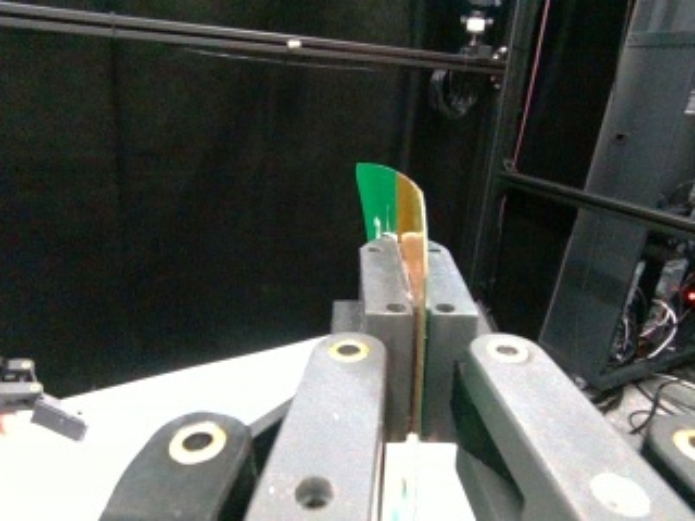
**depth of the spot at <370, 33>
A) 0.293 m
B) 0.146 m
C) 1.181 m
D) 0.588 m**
C)

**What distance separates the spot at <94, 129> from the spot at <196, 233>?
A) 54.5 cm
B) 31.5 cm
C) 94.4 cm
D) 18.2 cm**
B)

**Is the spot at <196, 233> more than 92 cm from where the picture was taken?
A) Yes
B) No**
A)

